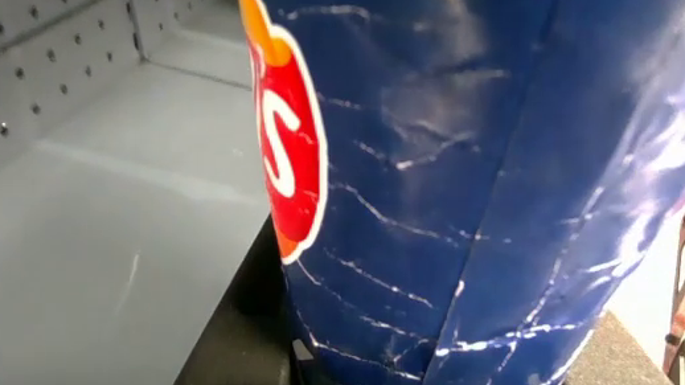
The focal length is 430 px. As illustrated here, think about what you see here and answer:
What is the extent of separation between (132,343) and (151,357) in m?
0.010

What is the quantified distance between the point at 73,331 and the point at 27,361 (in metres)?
0.018

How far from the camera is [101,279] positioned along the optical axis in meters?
0.197

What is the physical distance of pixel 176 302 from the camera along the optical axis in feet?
0.647

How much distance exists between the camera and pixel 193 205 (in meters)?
0.234

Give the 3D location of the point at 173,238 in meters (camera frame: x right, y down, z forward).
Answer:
(-0.083, 0.023, 0.218)

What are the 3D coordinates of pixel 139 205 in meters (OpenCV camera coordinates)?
(-0.104, 0.007, 0.228)

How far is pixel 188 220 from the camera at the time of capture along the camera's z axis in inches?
8.94

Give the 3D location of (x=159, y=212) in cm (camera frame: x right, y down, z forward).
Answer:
(-9.4, 1.0, 22.7)

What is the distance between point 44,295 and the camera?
0.187m

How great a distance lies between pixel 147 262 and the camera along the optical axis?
0.207m

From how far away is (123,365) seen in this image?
17.5 cm

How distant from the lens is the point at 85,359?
17.4cm

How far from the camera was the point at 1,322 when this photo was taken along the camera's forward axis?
0.177 m
